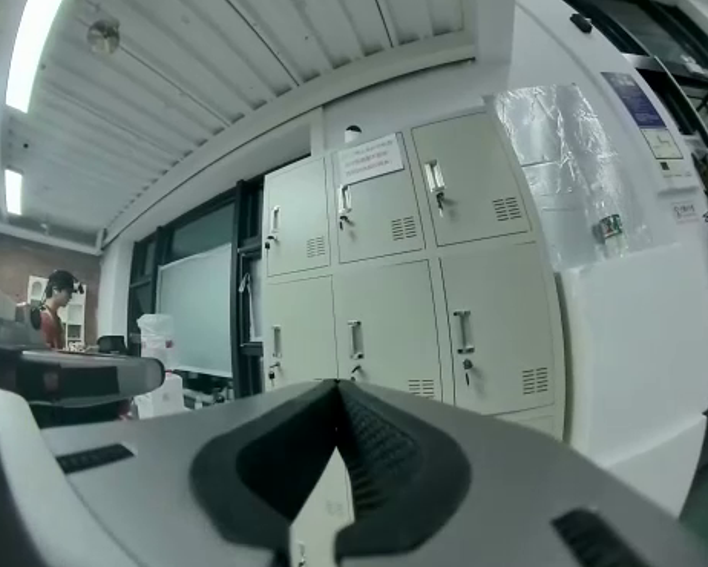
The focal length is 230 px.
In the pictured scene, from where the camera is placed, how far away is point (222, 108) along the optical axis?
4.686 feet

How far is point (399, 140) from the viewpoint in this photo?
2.251ft

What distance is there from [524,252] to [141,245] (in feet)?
14.764

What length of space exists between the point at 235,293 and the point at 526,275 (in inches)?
74.77

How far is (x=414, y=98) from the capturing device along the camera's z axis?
1.175 meters

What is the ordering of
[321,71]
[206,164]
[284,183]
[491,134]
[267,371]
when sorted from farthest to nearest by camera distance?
[206,164] → [321,71] → [284,183] → [267,371] → [491,134]

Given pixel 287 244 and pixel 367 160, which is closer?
pixel 367 160

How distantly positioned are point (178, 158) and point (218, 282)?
1.411 meters

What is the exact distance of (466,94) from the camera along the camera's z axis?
105.2cm

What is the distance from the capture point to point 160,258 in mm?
2591

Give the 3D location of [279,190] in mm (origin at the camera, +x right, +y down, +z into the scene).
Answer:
(-292, -367, 847)

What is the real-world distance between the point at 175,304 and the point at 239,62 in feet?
8.343

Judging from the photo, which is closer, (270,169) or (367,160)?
(367,160)

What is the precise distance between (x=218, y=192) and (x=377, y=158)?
215.6 centimetres

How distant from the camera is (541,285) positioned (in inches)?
19.79

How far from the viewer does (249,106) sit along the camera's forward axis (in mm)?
1485

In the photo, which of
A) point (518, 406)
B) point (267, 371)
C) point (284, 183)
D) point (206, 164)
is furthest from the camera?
point (206, 164)

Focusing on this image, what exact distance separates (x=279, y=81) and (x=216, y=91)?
49.8 centimetres

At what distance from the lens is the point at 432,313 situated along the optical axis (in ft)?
1.957

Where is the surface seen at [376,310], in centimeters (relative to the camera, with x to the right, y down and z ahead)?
(6.3, 7.6, 65.3)

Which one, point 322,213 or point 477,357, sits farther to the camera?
point 322,213

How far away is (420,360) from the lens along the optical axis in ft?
1.945

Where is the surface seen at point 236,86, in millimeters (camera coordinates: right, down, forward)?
(-862, -1472, 1271)
